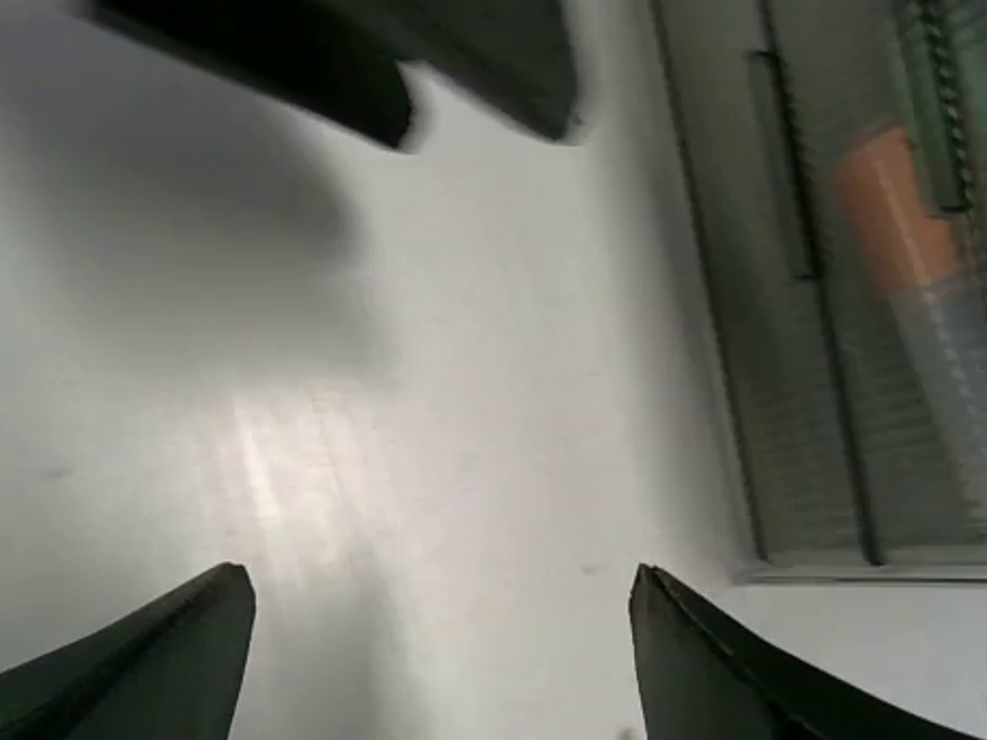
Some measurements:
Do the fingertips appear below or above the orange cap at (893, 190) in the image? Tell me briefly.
In the image, the fingertips are below the orange cap at (893, 190).
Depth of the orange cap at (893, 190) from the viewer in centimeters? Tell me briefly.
About 21.4 cm from the camera.
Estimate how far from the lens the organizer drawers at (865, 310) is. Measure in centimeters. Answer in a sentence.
It's 22.9 cm away.
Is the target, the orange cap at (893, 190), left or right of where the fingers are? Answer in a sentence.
The answer is right.
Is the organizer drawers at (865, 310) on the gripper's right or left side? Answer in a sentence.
Pretty sure it's right.
